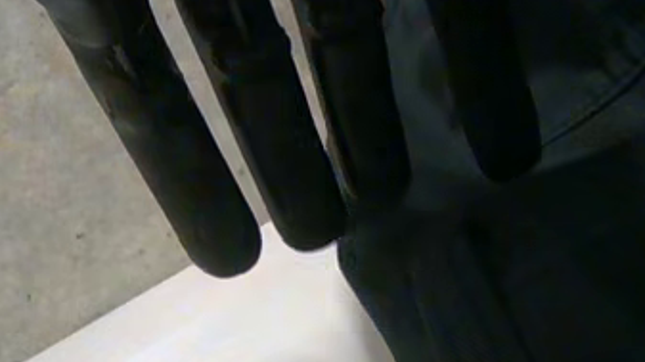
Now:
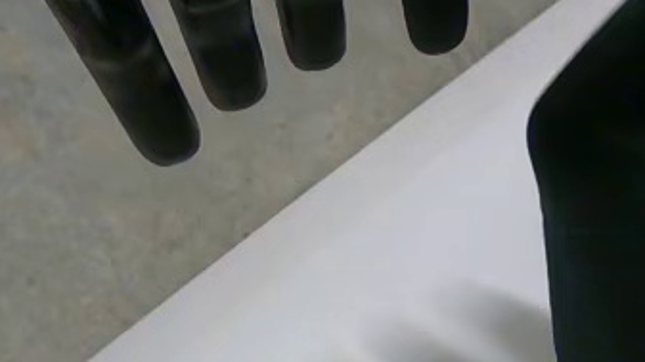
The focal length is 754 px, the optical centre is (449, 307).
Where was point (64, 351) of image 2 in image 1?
out of view
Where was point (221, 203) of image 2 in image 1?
out of view
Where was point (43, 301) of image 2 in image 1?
out of view
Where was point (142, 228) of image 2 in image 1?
out of view
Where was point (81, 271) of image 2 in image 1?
out of view
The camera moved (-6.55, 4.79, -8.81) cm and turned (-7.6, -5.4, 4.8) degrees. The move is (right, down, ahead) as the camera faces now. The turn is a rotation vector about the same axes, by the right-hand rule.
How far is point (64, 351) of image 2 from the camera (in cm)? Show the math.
In image 1: out of view, so can't triangulate
Depth ≈ 53.8 cm
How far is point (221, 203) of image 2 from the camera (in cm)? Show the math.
In image 1: out of view, so can't triangulate
Depth ≈ 56.2 cm
